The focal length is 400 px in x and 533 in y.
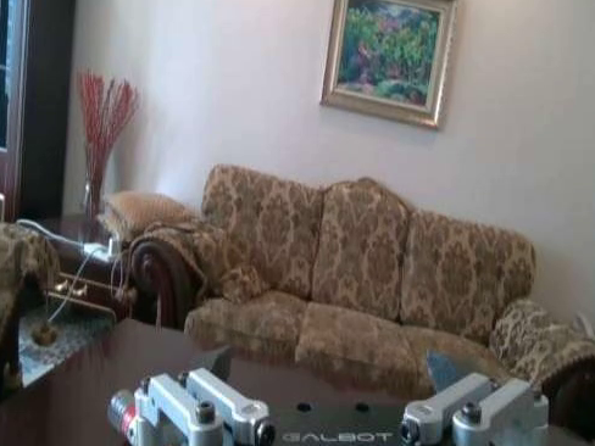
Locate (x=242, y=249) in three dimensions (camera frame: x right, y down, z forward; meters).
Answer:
(-0.348, 0.124, 2.529)

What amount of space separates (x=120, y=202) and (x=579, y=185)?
3.048 meters

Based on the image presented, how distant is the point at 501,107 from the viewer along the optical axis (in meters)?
2.677

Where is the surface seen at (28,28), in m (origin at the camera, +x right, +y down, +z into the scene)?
(-1.724, -0.937, 2.570)

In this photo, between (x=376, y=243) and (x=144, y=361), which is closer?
(x=144, y=361)

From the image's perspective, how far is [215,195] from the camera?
2.605 meters

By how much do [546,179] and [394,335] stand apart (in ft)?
4.789

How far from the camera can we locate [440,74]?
2.701 metres

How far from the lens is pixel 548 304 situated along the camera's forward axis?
270.2 centimetres

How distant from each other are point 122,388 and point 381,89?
2.220m

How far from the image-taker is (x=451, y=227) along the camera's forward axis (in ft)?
8.191

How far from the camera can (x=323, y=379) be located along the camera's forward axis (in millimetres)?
1440

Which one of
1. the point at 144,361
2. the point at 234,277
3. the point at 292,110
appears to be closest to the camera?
the point at 144,361

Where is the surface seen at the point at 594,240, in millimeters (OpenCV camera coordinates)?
(2038, 90, 2660)

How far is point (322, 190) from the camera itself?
2644mm

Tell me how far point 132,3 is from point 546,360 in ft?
10.195

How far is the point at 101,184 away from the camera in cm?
284.8

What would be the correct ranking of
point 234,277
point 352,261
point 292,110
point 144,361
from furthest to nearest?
point 292,110 > point 352,261 > point 234,277 > point 144,361

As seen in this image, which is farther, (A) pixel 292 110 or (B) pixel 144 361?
(A) pixel 292 110

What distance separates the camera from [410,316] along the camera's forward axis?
2444 mm

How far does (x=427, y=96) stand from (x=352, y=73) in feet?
1.733

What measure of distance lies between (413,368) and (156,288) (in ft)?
4.275

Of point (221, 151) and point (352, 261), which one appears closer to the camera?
point (352, 261)
